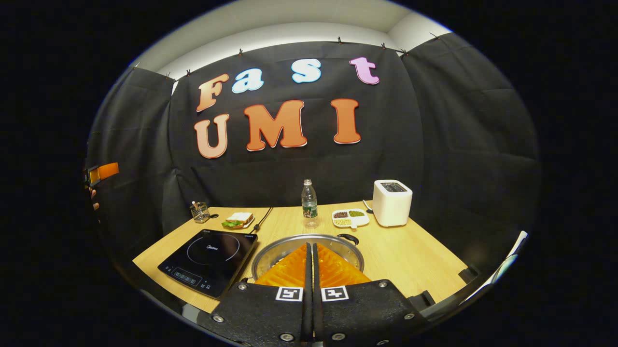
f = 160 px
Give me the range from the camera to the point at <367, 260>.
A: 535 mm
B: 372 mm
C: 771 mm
B
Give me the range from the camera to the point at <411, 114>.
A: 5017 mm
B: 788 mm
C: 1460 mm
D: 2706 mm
B
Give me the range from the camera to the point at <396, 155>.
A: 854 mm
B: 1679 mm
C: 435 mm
A
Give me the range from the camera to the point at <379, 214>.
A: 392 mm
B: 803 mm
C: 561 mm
C
